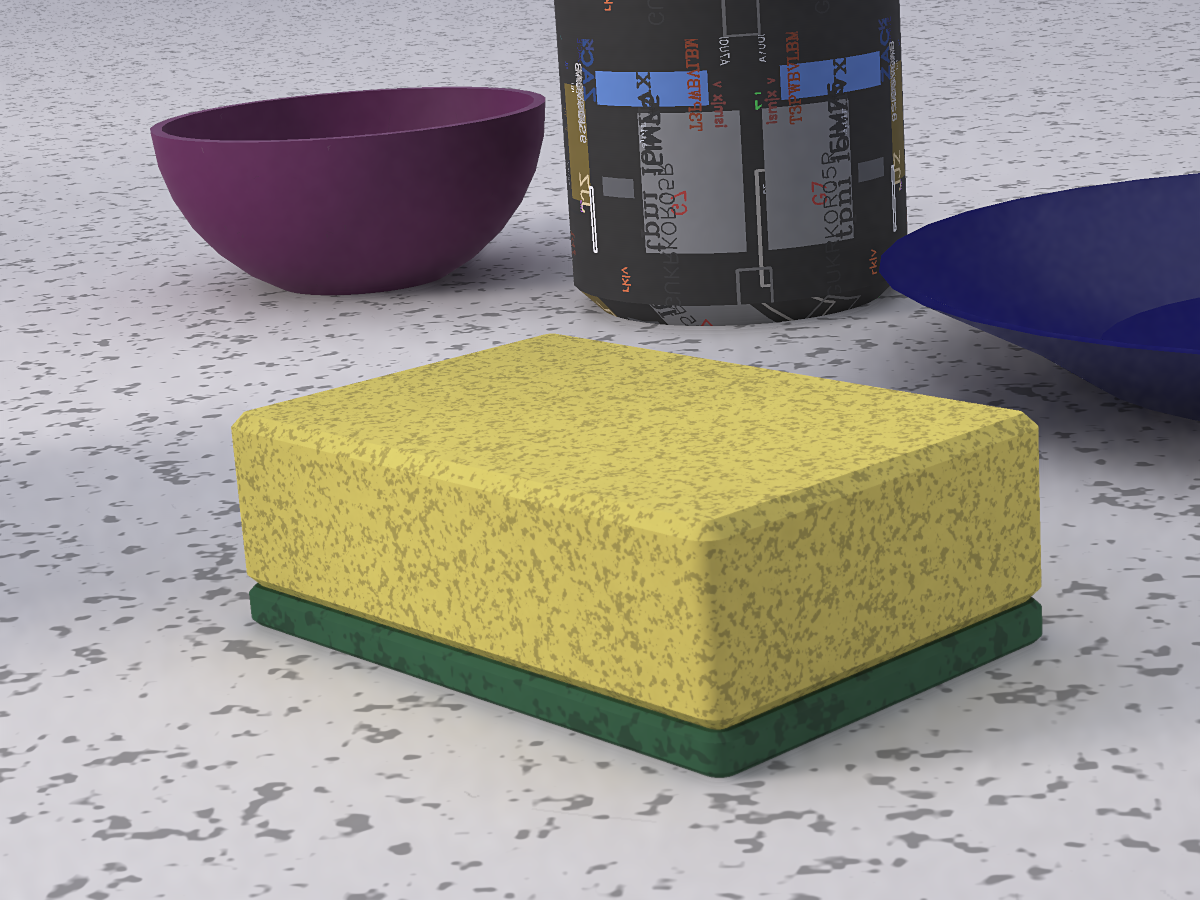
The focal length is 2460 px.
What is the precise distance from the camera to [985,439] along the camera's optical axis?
0.328 metres

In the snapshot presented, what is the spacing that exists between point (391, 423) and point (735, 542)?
75 millimetres

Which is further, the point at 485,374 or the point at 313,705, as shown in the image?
the point at 485,374

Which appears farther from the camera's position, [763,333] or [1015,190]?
[1015,190]

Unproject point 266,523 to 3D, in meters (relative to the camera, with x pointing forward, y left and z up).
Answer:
(0.363, 0.049, -0.011)

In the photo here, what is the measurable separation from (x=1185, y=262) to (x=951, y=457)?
24.4 centimetres

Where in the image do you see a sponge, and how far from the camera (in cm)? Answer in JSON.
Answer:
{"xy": [646, 540], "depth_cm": 30.1}

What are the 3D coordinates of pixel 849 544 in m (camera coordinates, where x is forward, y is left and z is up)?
(0.311, -0.032, -0.012)

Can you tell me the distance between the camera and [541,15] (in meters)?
1.397

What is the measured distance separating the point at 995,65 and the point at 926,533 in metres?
0.724

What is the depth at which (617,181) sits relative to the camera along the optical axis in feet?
1.818

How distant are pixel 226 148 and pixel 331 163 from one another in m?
0.027

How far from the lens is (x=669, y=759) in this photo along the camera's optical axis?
1.007ft

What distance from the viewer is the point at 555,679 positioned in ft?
1.062

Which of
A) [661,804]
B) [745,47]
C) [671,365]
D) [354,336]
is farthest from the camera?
[354,336]

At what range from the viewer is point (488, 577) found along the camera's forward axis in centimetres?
32.6

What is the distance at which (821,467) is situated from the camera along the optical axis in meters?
0.315

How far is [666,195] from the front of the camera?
0.548 m
